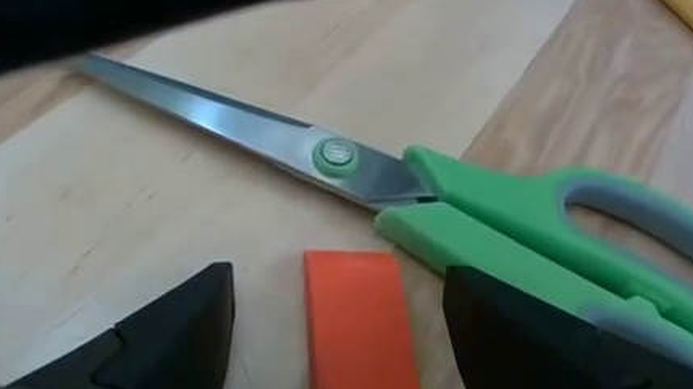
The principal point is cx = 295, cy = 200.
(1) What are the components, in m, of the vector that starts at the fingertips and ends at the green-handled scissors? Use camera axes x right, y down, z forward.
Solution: (0.042, -0.013, 0.003)
